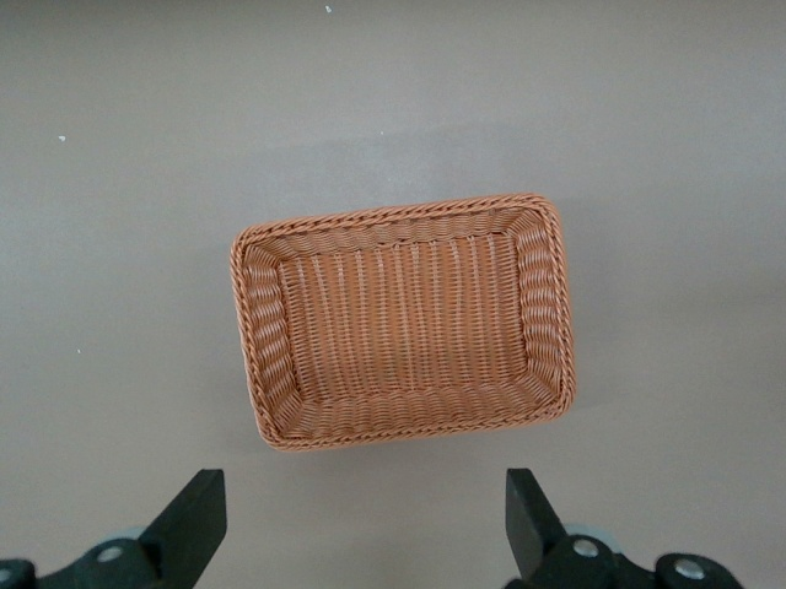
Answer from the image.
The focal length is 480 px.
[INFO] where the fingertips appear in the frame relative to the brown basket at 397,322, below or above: Below.
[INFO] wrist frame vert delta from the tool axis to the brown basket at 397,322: Up by 0.3 cm.
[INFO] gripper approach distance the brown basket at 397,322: 38.5 cm.
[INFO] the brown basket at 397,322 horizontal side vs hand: Right.
